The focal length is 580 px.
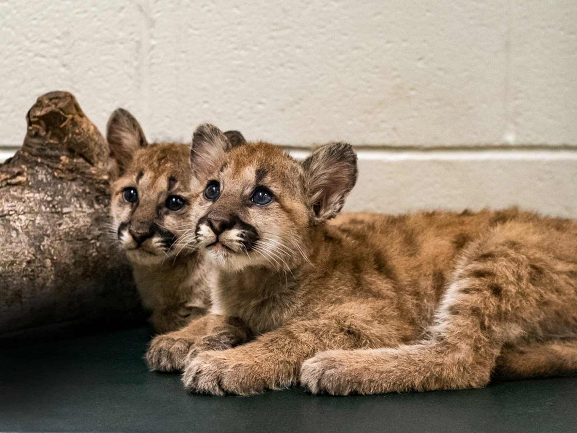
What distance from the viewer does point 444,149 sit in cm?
401

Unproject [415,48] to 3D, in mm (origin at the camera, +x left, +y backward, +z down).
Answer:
(-845, -3865, -1114)

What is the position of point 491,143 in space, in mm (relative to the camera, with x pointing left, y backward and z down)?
(-1382, -3969, -499)

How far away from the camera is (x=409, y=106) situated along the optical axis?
3930 millimetres

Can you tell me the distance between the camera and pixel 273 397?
6.98 feet

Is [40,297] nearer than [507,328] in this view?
No

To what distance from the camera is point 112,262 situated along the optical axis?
3.27m

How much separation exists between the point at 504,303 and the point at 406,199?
1.81m

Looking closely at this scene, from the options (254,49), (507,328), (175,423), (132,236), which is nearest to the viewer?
(175,423)

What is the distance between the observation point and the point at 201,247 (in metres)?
2.32

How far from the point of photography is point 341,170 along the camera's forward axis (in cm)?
248

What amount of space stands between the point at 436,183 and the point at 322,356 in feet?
7.13

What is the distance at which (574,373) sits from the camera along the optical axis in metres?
2.40

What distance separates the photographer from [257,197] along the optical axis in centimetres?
239

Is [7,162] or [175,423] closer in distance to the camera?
[175,423]

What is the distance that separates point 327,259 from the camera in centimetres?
252

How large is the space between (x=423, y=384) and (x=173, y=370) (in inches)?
41.6

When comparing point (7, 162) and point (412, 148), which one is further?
point (412, 148)

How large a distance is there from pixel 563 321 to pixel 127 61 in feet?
10.5

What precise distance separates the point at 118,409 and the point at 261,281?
2.53 ft

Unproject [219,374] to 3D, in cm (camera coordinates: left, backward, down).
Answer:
(25, -213, 58)

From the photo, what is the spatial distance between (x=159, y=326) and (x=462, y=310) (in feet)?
5.29

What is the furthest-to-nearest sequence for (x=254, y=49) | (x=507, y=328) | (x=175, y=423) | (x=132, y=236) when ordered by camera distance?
(x=254, y=49)
(x=132, y=236)
(x=507, y=328)
(x=175, y=423)
